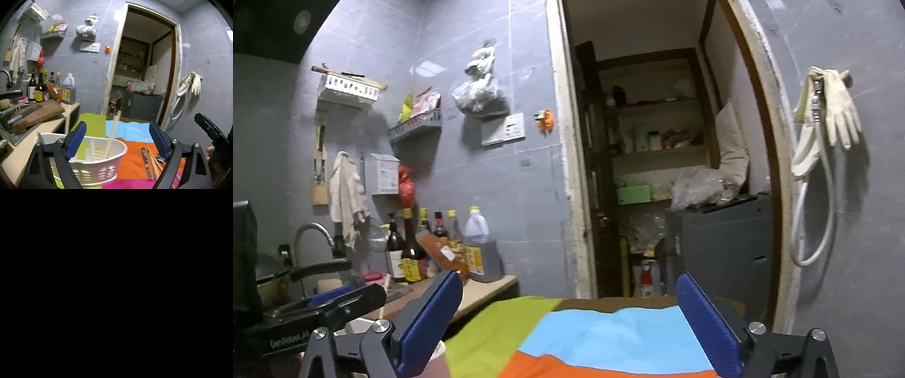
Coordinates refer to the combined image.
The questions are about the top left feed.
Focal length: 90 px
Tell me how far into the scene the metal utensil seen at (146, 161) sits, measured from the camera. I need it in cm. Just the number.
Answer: 24
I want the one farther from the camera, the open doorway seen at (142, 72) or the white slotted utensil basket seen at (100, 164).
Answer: open doorway
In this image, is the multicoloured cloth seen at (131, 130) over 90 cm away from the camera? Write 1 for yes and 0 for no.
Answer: 0
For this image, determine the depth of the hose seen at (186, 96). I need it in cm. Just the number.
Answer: 69
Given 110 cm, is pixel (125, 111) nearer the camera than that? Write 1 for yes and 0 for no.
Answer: 0
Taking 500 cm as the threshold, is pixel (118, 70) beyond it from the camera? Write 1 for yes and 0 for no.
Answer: 0
